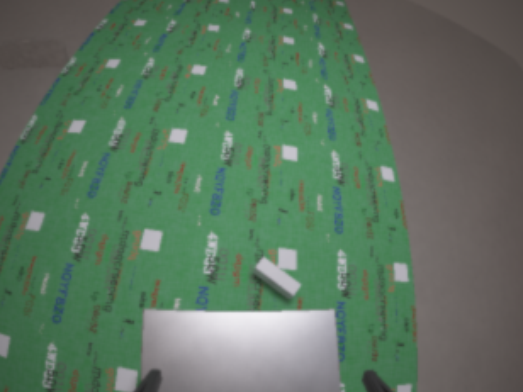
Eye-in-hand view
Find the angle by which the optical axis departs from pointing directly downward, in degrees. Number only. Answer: 33
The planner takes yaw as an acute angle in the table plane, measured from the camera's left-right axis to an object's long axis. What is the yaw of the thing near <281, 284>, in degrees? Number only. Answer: 35
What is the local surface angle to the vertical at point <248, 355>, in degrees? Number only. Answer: 90
